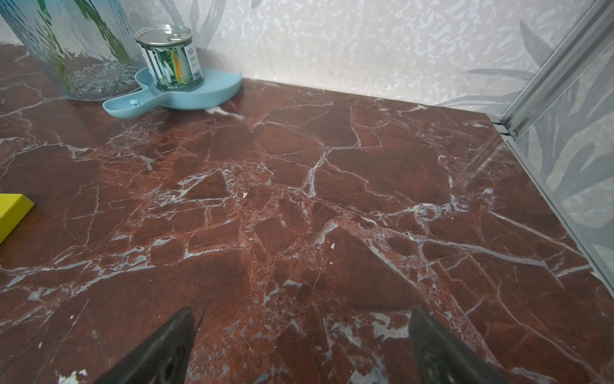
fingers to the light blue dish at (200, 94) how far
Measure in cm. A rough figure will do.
About 30 cm.
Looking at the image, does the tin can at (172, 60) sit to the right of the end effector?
Nope.
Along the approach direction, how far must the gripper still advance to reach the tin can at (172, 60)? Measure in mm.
About 285 mm.
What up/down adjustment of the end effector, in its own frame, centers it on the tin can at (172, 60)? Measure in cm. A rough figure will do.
Up: 11 cm.
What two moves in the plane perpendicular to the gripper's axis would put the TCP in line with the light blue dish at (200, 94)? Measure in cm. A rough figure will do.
Left: 14 cm / up: 7 cm.
